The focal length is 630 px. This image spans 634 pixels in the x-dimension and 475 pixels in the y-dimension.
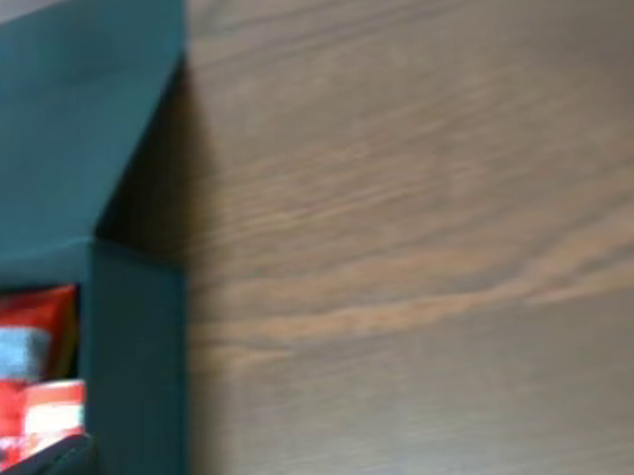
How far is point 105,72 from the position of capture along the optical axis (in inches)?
19.48

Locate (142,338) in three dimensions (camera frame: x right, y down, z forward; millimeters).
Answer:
(-97, 58, 371)

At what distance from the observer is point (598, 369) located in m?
0.296

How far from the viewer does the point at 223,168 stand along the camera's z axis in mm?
429

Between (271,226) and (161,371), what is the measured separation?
0.108m

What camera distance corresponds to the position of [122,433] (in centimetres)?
34.0

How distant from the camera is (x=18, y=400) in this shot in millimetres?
378

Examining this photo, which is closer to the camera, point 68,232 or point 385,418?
point 385,418

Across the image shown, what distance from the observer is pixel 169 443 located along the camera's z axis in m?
0.371

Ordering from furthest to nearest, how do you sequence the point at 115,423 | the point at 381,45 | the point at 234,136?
the point at 234,136 > the point at 381,45 > the point at 115,423

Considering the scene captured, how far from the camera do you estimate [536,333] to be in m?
0.314

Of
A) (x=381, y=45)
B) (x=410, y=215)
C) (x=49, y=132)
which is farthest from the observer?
(x=49, y=132)

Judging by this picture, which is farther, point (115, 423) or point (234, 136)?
point (234, 136)

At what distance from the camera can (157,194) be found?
1.471 feet

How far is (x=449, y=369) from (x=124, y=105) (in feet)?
0.920

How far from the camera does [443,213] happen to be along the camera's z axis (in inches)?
13.89

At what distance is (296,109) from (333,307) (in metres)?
0.135

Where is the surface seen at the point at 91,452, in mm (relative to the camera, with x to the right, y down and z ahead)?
(-33, 32, 97)

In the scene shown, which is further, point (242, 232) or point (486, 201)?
point (242, 232)

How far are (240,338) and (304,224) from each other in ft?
0.261

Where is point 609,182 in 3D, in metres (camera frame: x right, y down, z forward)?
(0.155, -0.029, 0.315)

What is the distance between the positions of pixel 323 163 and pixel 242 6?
144 mm

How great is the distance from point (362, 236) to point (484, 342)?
0.314 feet
